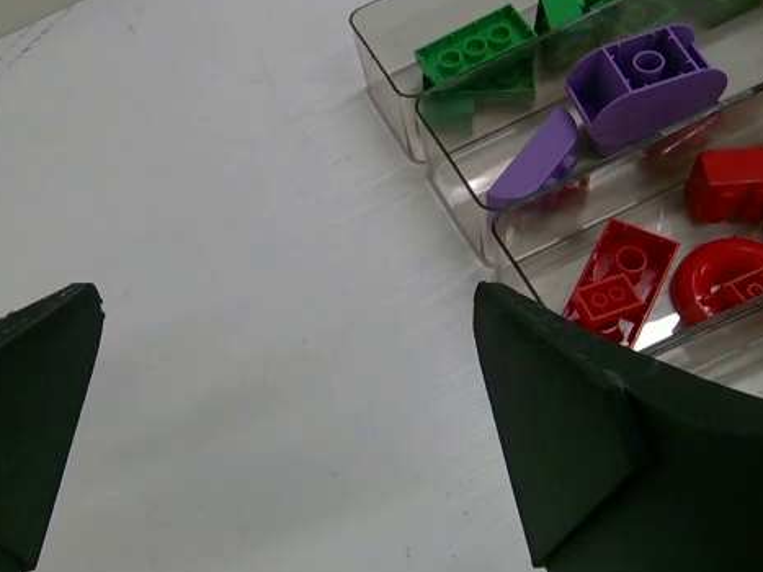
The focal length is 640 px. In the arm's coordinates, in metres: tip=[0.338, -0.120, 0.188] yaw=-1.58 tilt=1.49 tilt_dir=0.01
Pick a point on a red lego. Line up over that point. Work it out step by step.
Red lego: at (732, 183)
Going straight down, the gripper lands at: (393, 474)
Error right in the image ≈ 0.167 m
Error up in the image ≈ 0.105 m
Image right, in the arm's axes = (cos(yaw), sin(yaw)) = (cos(-1.58), sin(-1.58)) = (-0.009, -1.000)
Image up, in the arm's axes = (-sin(yaw), cos(yaw)) = (1.000, -0.009)
Move = error right × image right + error up × image up = 0.167 × (-0.009, -1.000) + 0.105 × (1.000, -0.009) = (0.103, -0.168) m
Goal = tip + move = (0.338, -0.120) + (0.103, -0.168) = (0.441, -0.288) m
Distance to move = √(0.103² + (-0.168)²) = 0.197 m
Lined up before moving (within 0.02 m)? 0.197 ≥ 0.02, so no
